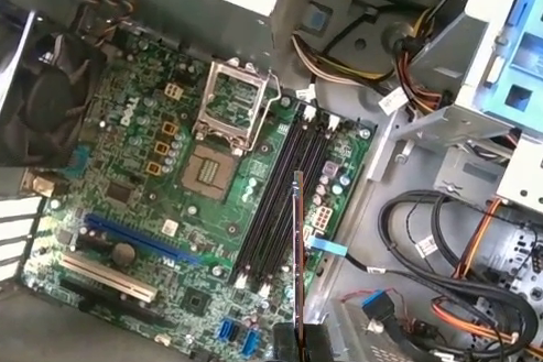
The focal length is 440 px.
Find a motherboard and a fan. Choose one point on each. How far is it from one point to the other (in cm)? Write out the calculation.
Motherboard: at (163, 239), depth ≈ 38.2 cm
Fan: at (26, 81), depth ≈ 25.6 cm
Offset in the image plane ≈ 11.6 cm
Depth offset = 38.2 - 25.6 = 12.6 cm
Total distance = √(offset in the image plane² + depth offset²) = √(11.6² + 12.6²) = 17.1 cm
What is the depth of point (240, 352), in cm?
38.4
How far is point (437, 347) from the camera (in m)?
0.31
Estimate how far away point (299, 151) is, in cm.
36.5
